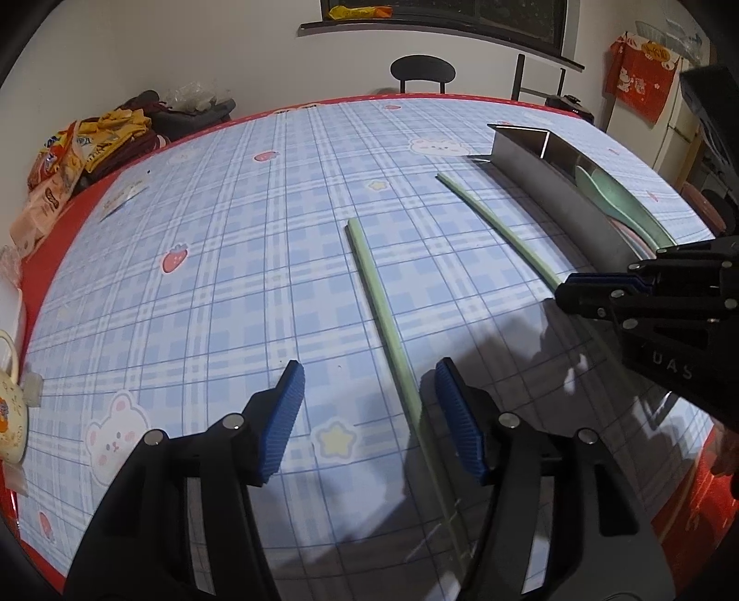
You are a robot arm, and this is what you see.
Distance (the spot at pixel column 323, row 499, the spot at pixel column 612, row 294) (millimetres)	159
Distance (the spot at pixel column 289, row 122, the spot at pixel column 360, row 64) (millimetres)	885
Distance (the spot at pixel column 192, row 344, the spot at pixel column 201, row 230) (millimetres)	108
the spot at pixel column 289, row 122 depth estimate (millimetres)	345
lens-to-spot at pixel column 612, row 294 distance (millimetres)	99
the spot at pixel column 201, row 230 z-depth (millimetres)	199
